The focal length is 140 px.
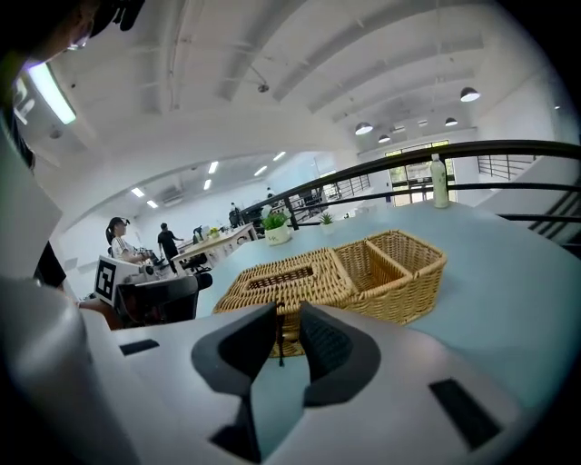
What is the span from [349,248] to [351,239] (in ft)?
0.743

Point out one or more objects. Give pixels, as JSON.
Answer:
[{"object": "thin dark strand", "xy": [280, 337]}]

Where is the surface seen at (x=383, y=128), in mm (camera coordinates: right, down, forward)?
(3916, -4450, 4187)

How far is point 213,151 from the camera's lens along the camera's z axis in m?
2.219

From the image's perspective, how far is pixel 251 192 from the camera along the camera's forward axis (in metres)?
5.780

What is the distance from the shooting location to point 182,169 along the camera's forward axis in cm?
200.3

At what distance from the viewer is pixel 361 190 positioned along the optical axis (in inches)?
245.20

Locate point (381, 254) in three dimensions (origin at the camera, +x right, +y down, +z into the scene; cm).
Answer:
(13.3, 2.8, 17.6)

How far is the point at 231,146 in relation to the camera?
242.5 cm

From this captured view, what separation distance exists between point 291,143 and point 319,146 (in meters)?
1.177

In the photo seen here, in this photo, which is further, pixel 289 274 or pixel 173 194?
pixel 173 194

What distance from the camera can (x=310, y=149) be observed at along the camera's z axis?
12.541 ft

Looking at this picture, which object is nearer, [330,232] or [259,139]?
[330,232]

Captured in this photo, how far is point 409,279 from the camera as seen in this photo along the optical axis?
117mm

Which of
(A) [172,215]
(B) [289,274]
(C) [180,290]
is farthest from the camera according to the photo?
(A) [172,215]

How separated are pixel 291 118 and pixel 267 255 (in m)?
4.463

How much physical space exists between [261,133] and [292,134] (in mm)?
1024

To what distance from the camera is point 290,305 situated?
14.5cm
